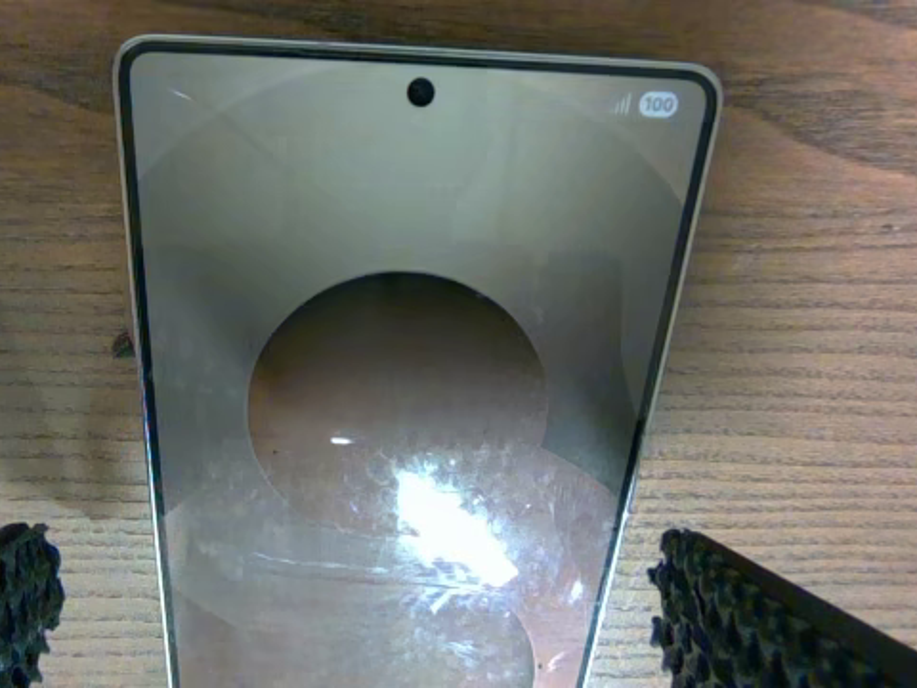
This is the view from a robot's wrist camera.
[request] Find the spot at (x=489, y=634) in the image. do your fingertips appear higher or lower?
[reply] higher
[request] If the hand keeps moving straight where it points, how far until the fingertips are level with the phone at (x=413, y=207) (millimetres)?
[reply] 20
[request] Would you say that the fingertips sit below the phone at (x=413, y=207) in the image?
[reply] yes
